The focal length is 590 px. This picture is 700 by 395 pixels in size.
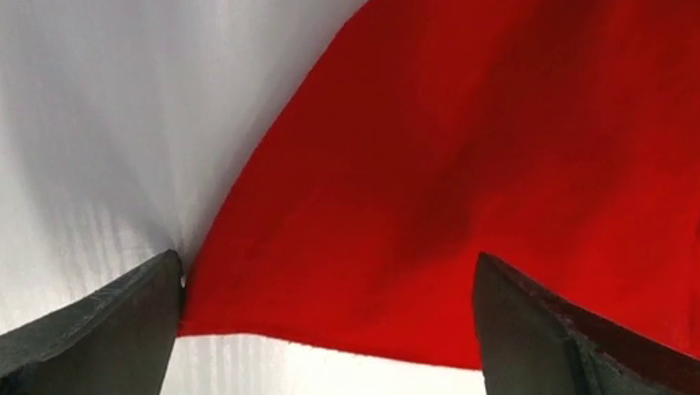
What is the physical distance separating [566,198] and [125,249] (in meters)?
0.11

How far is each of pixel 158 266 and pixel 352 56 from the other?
62mm

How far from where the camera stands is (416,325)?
0.17m

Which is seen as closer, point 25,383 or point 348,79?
point 25,383

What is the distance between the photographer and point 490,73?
0.419 ft

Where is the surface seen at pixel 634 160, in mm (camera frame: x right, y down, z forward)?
(66, -9, 138)

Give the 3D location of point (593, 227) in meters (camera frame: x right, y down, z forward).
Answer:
(0.061, 0.008, 0.151)

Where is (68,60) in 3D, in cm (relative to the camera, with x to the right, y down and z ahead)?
(-5.5, -2.7, 11.3)

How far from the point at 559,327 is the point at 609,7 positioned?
65 mm

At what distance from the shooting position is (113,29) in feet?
0.37

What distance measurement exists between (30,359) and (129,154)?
5.9 cm

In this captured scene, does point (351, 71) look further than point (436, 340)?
No

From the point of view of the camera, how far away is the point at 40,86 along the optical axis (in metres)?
0.11

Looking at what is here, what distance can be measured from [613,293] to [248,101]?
11.4cm

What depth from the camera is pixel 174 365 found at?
6.82 inches

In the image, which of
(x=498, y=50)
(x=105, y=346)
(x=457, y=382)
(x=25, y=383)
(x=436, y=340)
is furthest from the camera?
(x=457, y=382)

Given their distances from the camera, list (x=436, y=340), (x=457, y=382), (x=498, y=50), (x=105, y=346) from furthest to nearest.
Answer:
(x=457, y=382) → (x=436, y=340) → (x=498, y=50) → (x=105, y=346)

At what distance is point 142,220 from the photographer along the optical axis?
5.49 inches

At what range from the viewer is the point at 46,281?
143 mm

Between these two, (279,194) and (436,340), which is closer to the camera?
(279,194)

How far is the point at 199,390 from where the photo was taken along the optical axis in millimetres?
182

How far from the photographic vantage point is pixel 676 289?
0.17m

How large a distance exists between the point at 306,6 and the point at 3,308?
0.352 feet
